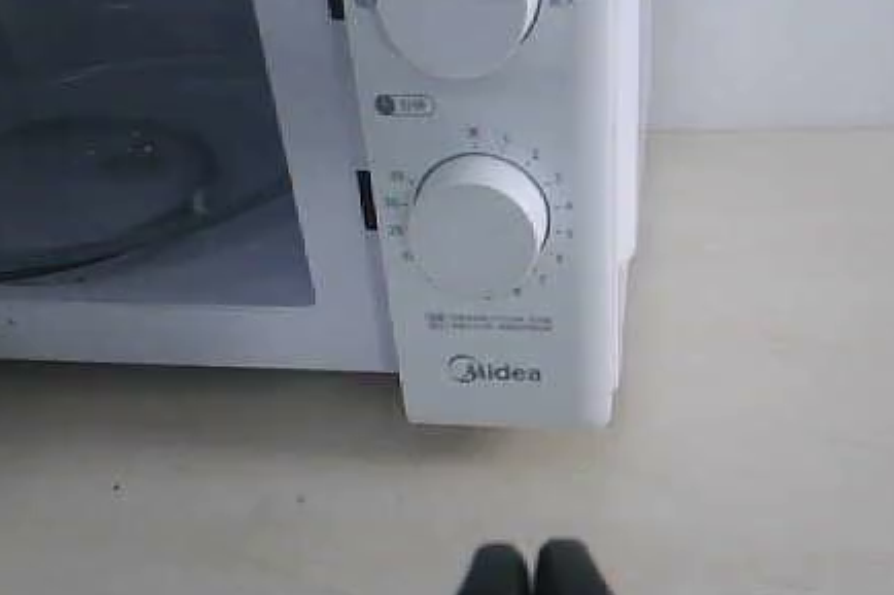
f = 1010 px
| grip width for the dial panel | 43 mm |
